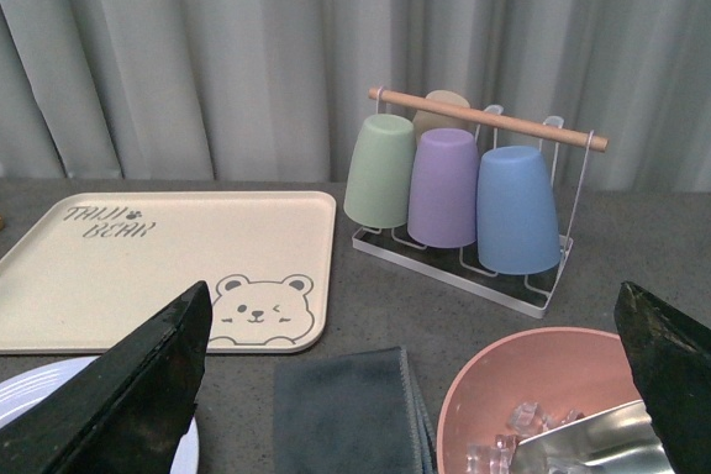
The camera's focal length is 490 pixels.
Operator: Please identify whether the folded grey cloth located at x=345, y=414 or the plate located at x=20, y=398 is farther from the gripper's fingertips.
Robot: The plate
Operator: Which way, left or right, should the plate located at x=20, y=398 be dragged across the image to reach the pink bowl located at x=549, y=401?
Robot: Right
